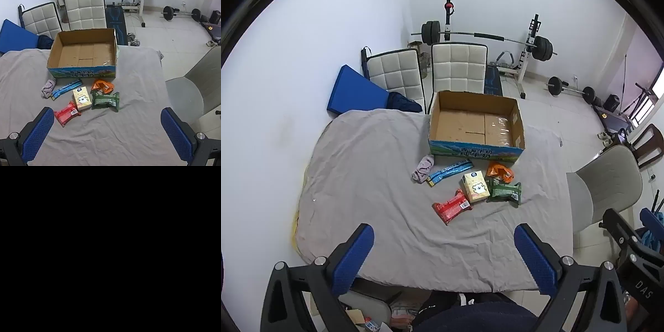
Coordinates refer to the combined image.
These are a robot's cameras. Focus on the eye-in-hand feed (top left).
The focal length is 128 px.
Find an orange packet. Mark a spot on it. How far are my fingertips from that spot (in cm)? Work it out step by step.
Where the fingertips would meet: at (109, 105), depth ≈ 12.9 cm
Orange packet: at (102, 87), depth ≈ 58.1 cm
Ahead = object depth − fingertip depth = 58.1 − 12.9 = 45.2 cm
Right of the fingertips ≈ -2.6 cm
Down from the fingertips ≈ 3.9 cm
Total distance = √(ahead² + right² + down²) = √(45.2² + (-2.6)² + 3.9²) = 45.4 cm
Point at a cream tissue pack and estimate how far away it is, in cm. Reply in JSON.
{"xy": [82, 98], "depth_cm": 52.7}
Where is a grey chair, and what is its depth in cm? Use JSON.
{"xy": [203, 88], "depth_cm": 80.4}
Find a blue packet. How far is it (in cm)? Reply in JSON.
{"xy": [66, 89], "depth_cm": 58.7}
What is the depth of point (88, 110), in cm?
53.5
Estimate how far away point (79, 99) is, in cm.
52.3
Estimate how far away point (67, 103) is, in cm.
55.3
